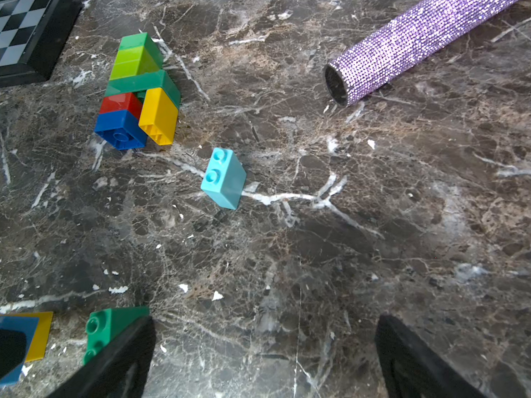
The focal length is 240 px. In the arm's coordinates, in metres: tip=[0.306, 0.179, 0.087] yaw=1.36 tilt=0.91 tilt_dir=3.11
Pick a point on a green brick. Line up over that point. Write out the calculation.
Green brick: pixel (152, 80)
Going straight down, the gripper lands at: (288, 319)
Offset right in the image ≈ -0.118 m
Offset up in the image ≈ 0.189 m
Image right, in the arm's axes = (cos(yaw), sin(yaw)) = (cos(1.36), sin(1.36)) = (0.209, 0.978)
Image up, in the arm's axes = (-sin(yaw), cos(yaw)) = (-0.978, 0.209)
Move = offset right × image right + offset up × image up = -0.118 × (0.209, 0.978) + 0.189 × (-0.978, 0.209) = (-0.210, -0.076) m
Target = tip + move = (0.306, 0.179) + (-0.210, -0.076) = (0.096, 0.103) m
Distance to move = √((-0.210)² + (-0.076)²) = 0.223 m
Lined up before moving (within 0.02 m)? 0.223 ≥ 0.02, so no
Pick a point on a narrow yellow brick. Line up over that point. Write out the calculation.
Narrow yellow brick: pixel (159, 110)
Going straight down, the gripper lands at: (288, 319)
Offset right in the image ≈ -0.108 m
Offset up in the image ≈ 0.159 m
Image right, in the arm's axes = (cos(yaw), sin(yaw)) = (cos(1.36), sin(1.36)) = (0.209, 0.978)
Image up, in the arm's axes = (-sin(yaw), cos(yaw)) = (-0.978, 0.209)
Move = offset right × image right + offset up × image up = -0.108 × (0.209, 0.978) + 0.159 × (-0.978, 0.209) = (-0.178, -0.072) m
Target = tip + move = (0.306, 0.179) + (-0.178, -0.072) = (0.128, 0.107) m
Distance to move = √((-0.178)² + (-0.072)²) = 0.192 m
Lined up before moving (within 0.02 m)? 0.192 ≥ 0.02, so no
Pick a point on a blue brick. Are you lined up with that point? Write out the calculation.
Blue brick: pixel (116, 127)
Going straight down, the gripper lands at: (288, 319)
Offset right in the image ≈ -0.146 m
Offset up in the image ≈ 0.144 m
Image right, in the arm's axes = (cos(yaw), sin(yaw)) = (cos(1.36), sin(1.36)) = (0.209, 0.978)
Image up, in the arm's axes = (-sin(yaw), cos(yaw)) = (-0.978, 0.209)
Move = offset right × image right + offset up × image up = -0.146 × (0.209, 0.978) + 0.144 × (-0.978, 0.209) = (-0.171, -0.113) m
Target = tip + move = (0.306, 0.179) + (-0.171, -0.113) = (0.135, 0.066) m
Distance to move = √((-0.171)² + (-0.113)²) = 0.205 m
Lined up (within 0.02 m)? 0.205 ≥ 0.02, so no
